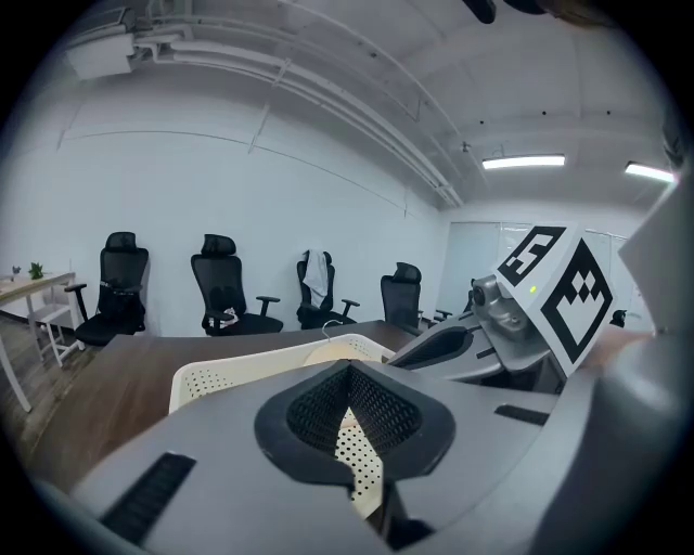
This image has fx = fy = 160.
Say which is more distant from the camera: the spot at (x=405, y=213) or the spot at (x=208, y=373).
the spot at (x=405, y=213)
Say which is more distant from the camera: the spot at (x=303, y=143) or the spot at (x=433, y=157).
the spot at (x=433, y=157)
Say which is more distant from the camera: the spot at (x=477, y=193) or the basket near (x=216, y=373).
the spot at (x=477, y=193)
